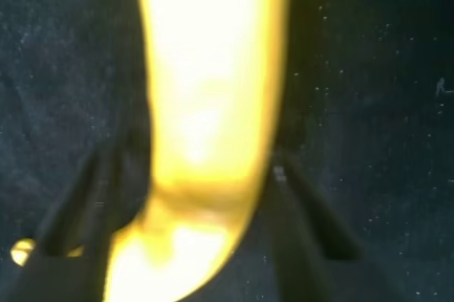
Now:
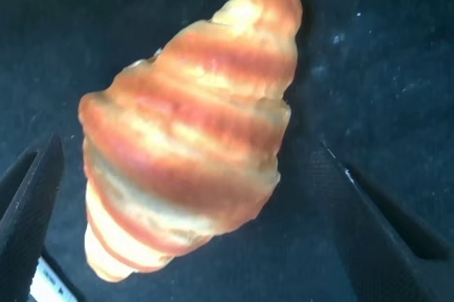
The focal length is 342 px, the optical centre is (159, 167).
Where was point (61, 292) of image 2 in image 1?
out of view
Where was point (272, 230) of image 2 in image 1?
out of view
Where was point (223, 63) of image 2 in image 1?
out of view
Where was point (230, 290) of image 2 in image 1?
out of view
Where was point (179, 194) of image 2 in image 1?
out of view
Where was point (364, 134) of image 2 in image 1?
[12, 97]
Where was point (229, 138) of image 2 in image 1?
out of view
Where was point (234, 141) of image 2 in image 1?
out of view
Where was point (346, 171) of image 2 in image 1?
on the gripper
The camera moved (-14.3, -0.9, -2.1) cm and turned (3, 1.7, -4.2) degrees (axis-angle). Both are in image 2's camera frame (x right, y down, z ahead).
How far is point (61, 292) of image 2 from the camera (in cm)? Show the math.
Same point in image 1: out of view, so can't triangulate
Depth by eye ≈ 21.2 cm
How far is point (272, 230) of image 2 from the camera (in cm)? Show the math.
Same point in image 1: out of view, so can't triangulate
Depth by eye ≈ 17.3 cm
